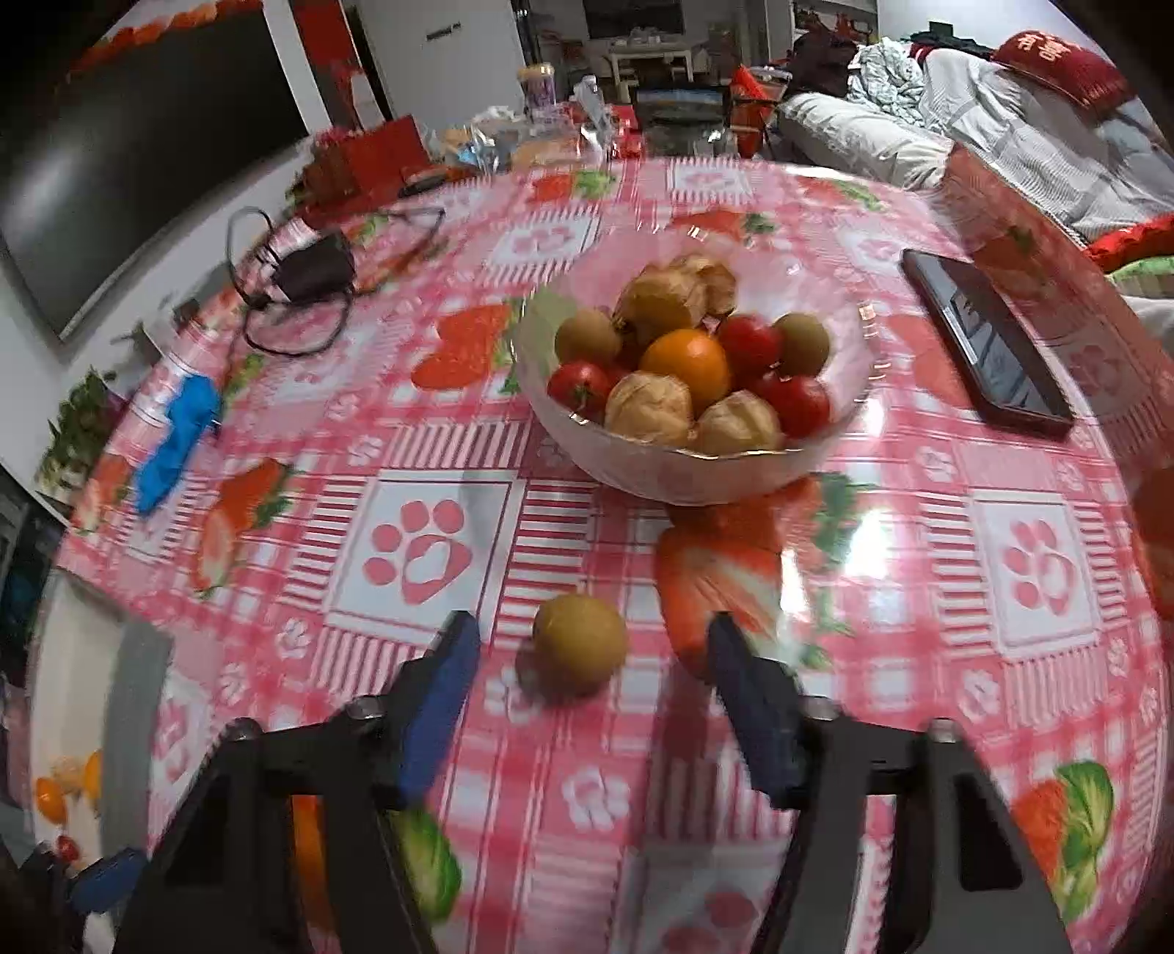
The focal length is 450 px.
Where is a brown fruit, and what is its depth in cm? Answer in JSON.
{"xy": [588, 336], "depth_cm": 15.4}
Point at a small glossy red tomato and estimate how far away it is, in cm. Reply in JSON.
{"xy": [752, 343], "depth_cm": 14.1}
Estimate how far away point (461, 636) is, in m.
0.104
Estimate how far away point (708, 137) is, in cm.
50.9
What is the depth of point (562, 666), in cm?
11.6
